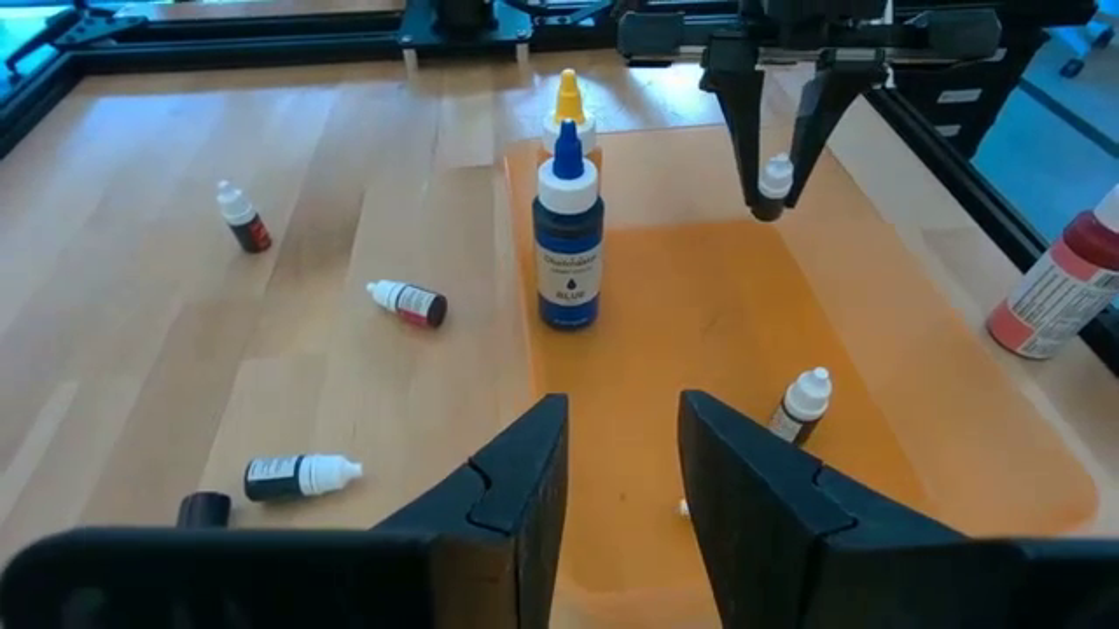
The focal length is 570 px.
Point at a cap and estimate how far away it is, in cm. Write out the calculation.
Pixel: (810, 392)
Edge pixels: (797, 418), (823, 367)
Size in the image = sqrt((823 - 797)^2 + (418 - 367)^2) = 57 px
Real size ≈ 2.5 cm
Depth = focal length * real size / size in the image = 570 * 2.5 / 57 = 25.0 cm
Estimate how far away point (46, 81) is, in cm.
49.5
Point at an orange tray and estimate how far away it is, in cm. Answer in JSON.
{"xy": [743, 299], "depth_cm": 33.7}
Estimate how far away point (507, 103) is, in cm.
49.4
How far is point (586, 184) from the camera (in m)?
0.25
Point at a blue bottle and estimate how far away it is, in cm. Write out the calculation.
Pixel: (569, 208)
Edge pixels: (534, 225), (602, 225)
Size in the image = 602 - 534 = 68 px
Real size ≈ 3.2 cm
Depth = focal length * real size / size in the image = 570 * 3.2 / 68 = 26.8 cm
